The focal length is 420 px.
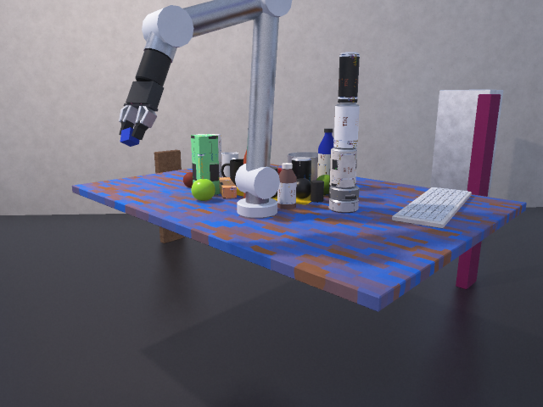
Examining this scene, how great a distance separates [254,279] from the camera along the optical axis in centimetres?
249.6

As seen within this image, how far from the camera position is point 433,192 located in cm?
138.3

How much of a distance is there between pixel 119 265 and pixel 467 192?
2.14 meters

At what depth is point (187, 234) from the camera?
3.504 ft

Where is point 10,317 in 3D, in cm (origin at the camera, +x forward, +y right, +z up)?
(206.5, -129.0, -56.4)

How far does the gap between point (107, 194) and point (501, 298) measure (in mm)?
2068

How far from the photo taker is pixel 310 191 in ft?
4.35

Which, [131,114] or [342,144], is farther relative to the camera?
[342,144]

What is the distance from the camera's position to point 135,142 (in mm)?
929

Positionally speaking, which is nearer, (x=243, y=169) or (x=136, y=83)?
(x=136, y=83)

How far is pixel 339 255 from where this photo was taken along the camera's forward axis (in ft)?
2.87

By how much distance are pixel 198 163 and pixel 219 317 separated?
3.218ft

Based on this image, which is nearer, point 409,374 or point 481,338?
point 409,374

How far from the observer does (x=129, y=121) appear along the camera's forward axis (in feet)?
3.11

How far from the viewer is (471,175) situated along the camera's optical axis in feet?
7.32

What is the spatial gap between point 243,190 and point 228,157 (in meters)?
0.52

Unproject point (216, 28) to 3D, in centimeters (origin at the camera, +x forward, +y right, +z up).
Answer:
(101.0, -13.2, 42.4)
